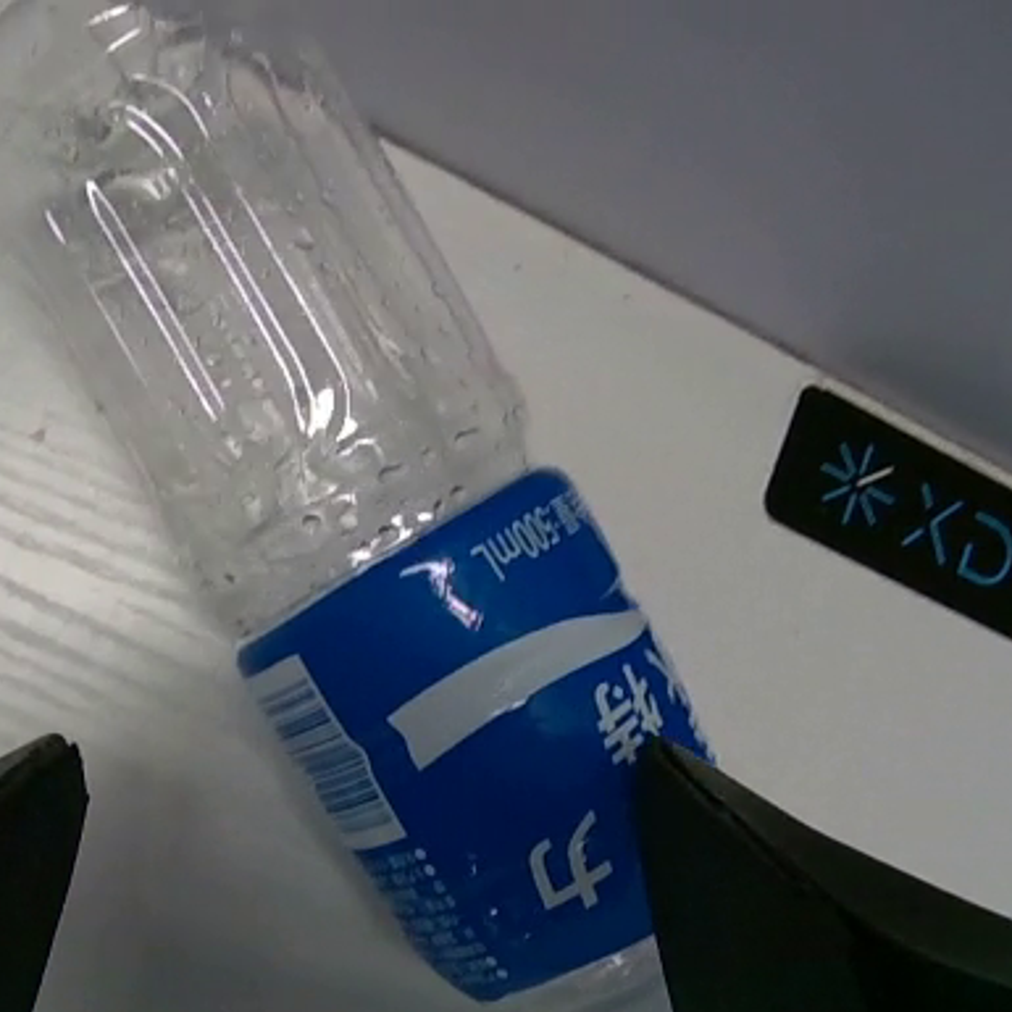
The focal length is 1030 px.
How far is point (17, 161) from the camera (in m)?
0.20
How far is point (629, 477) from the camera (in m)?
0.22
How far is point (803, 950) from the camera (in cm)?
8.8
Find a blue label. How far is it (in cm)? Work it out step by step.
Location: (466, 703)
Edge pixels: (392, 554), (624, 948)
Size in the image = sqrt((624 - 392)^2 + (948 - 554)^2) = 457 px
True size: about 6.9 cm
Distance = focal length * true size / size in the image = 1030 * 6.9 / 457 = 15.6 cm
